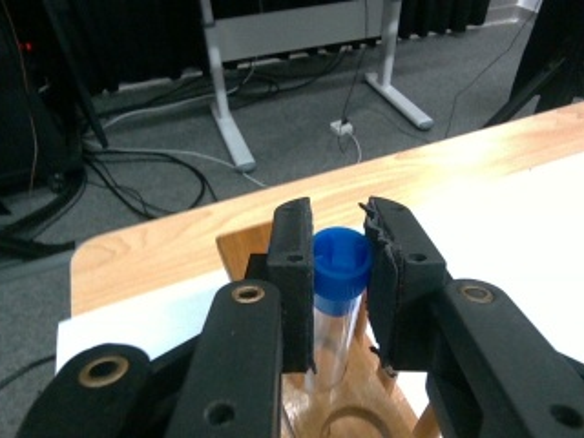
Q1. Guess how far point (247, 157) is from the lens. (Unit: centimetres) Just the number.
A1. 137.6

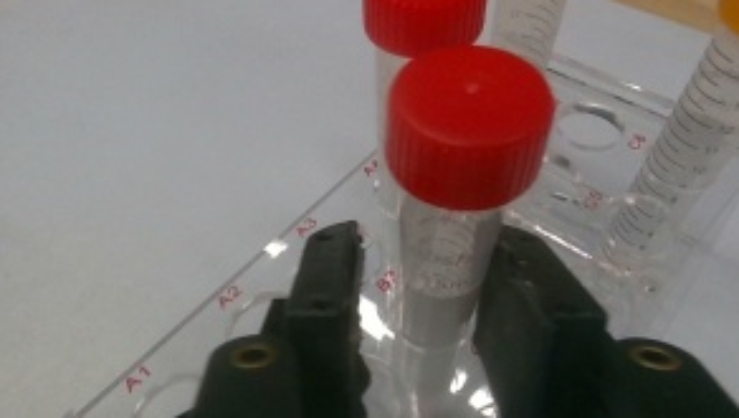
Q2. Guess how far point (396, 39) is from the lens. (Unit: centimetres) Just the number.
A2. 9.1

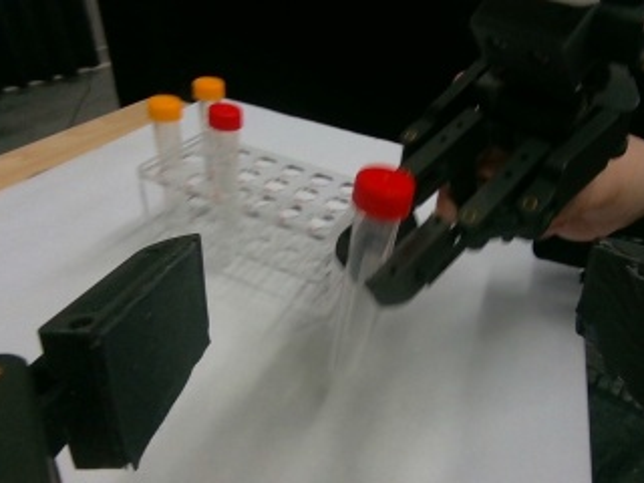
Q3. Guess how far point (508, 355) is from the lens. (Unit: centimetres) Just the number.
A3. 29.4

